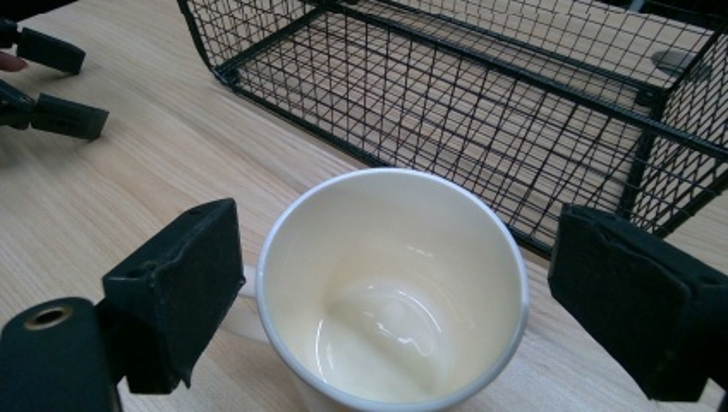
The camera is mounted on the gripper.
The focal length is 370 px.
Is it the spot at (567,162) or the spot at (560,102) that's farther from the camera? spot at (560,102)
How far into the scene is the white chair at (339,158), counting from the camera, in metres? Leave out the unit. No white chair in this image.
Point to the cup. (395,290)
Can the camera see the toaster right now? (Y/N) N.
